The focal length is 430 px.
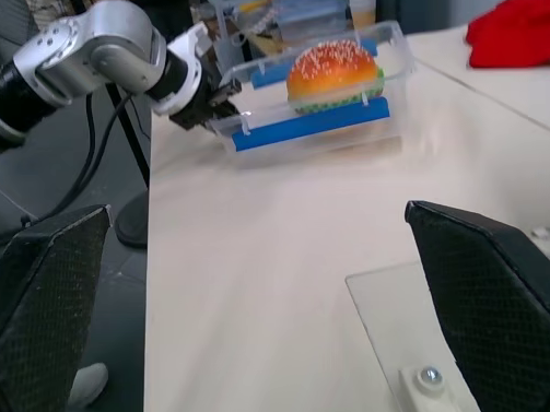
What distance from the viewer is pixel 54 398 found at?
6.8 centimetres

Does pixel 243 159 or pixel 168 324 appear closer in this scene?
pixel 168 324

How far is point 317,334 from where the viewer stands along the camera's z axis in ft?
0.901

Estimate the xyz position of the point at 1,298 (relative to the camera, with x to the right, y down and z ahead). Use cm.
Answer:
(-3.9, 1.3, 6.0)

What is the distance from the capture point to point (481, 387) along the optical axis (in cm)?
7.9

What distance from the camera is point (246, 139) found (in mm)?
421

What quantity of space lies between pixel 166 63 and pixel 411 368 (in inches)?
12.09

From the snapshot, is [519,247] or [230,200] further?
[230,200]

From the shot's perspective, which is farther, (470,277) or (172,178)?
(172,178)

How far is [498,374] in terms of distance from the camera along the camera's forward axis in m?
0.074

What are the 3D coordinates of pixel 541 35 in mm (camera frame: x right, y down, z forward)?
(339, -218, 565)

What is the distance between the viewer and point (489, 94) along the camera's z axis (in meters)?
0.494

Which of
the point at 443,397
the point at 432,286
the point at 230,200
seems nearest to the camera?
the point at 432,286

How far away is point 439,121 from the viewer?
46.3 cm

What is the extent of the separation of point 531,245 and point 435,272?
22 mm

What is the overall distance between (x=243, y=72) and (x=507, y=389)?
0.491 meters

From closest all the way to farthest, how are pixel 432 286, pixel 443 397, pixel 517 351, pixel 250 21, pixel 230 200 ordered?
pixel 517 351
pixel 432 286
pixel 443 397
pixel 230 200
pixel 250 21

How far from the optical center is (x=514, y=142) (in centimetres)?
40.9

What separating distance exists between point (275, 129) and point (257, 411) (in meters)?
0.260

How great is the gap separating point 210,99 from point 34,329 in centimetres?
37.4

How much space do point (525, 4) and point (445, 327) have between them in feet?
2.144

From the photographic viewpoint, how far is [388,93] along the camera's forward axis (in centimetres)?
42.9

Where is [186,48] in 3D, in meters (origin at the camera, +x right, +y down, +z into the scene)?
(-0.085, -0.152, 0.404)
